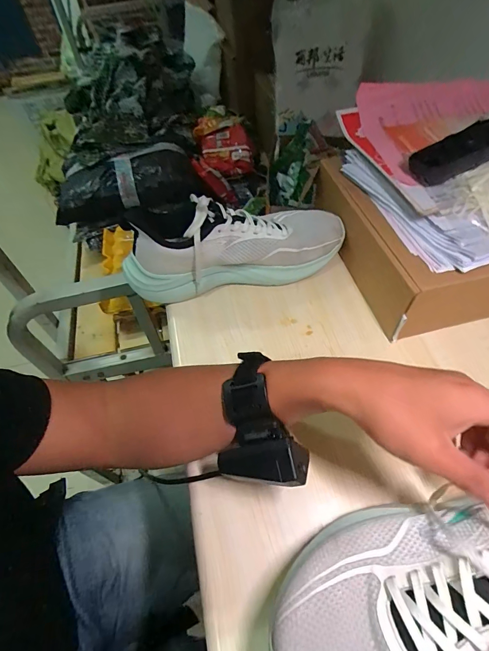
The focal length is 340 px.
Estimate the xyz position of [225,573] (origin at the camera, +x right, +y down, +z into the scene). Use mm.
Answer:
(-16, 202, 278)

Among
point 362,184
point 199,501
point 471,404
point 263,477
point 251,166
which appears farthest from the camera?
point 251,166

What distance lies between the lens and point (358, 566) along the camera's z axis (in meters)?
0.24

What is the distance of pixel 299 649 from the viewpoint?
206mm

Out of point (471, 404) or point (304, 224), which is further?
point (304, 224)

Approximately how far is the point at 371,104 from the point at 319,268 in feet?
0.78

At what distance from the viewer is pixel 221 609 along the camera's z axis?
10.43 inches

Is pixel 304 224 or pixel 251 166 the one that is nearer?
pixel 304 224

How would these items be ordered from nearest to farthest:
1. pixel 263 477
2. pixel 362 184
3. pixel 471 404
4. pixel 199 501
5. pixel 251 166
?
pixel 471 404
pixel 263 477
pixel 199 501
pixel 362 184
pixel 251 166

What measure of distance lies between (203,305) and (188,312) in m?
0.02

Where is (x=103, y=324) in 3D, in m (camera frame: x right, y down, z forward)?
(-0.340, -0.003, 0.828)

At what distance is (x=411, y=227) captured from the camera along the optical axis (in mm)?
371

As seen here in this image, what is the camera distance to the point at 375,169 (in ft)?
1.38

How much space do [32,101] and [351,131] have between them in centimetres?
182.1

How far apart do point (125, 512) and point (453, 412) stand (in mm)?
461

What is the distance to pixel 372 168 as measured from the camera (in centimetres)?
42.4

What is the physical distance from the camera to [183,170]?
984 millimetres

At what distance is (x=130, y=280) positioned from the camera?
0.41 meters

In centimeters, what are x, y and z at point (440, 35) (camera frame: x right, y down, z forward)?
(43.3, -64.4, 75.8)

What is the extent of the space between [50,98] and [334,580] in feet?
7.02

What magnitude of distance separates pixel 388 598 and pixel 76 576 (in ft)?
1.30

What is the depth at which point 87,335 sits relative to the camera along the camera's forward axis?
2.730 feet

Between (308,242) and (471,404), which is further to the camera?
(308,242)
